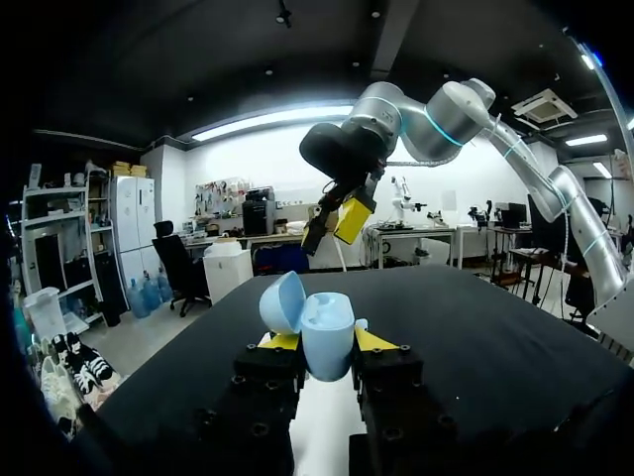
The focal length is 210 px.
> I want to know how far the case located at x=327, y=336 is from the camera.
8 centimeters
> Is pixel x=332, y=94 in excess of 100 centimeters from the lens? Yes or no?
Yes
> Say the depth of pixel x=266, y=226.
266 centimeters
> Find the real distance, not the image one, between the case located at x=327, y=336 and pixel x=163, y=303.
321 centimeters
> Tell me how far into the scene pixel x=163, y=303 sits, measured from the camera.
216 centimeters
